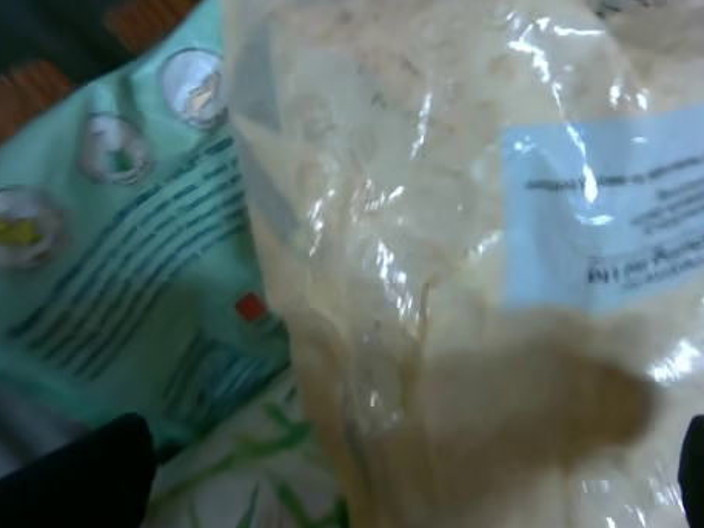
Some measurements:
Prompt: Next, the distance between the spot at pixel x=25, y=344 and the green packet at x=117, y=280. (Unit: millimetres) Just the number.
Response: 17

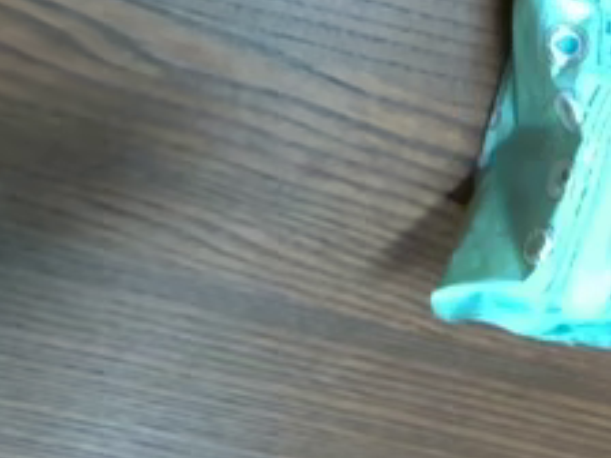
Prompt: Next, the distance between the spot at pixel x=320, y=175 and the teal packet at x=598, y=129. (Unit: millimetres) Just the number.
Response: 79

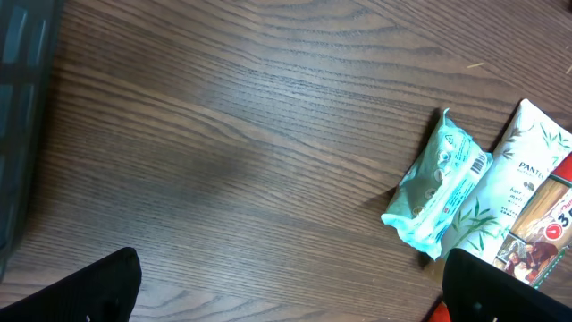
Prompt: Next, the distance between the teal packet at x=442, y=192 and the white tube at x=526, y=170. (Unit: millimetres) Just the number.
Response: 98

